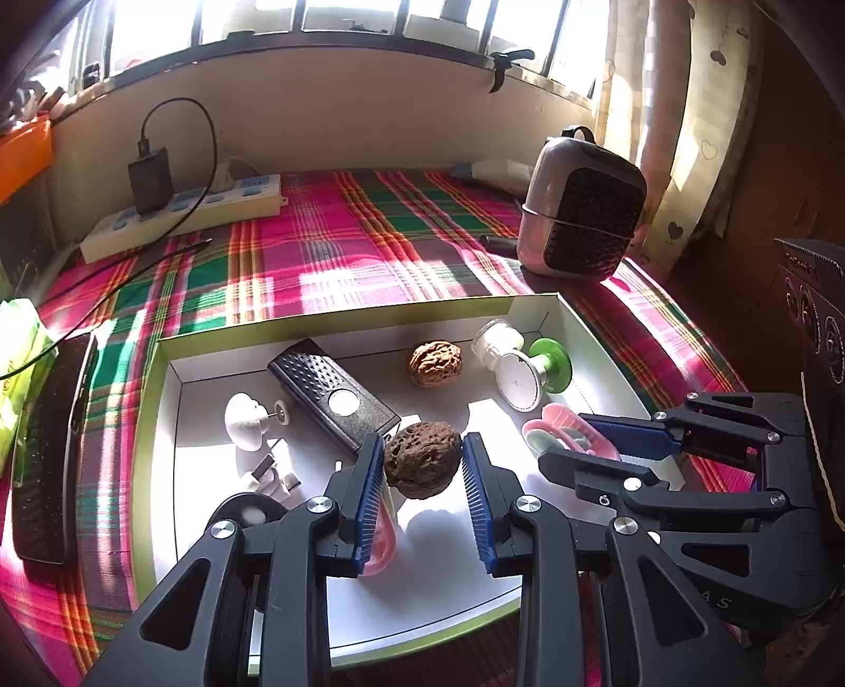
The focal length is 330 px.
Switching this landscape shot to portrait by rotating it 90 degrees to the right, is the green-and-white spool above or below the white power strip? Below.
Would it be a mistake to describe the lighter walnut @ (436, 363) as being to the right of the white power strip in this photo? No.
